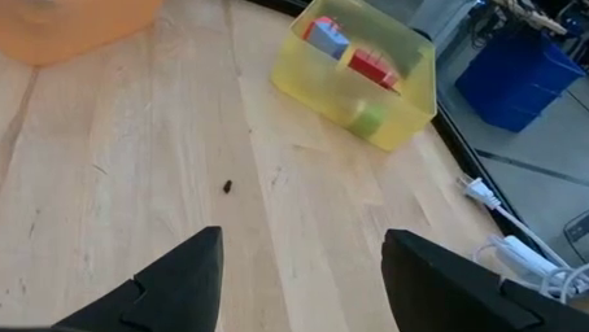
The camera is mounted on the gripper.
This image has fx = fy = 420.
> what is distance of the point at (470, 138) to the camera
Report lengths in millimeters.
2951
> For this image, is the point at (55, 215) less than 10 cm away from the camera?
no
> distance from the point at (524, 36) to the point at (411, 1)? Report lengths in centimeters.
102.2
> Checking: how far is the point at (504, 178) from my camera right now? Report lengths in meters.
2.740
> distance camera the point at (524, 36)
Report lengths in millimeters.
3070
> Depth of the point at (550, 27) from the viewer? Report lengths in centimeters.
275.9
